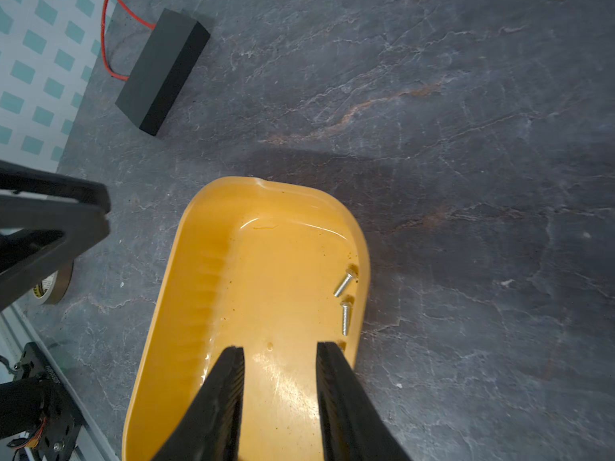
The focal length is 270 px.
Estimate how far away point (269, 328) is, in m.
0.245
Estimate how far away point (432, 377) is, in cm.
18.2
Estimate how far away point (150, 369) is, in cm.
23.0
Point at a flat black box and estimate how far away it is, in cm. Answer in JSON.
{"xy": [162, 70], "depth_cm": 38.2}
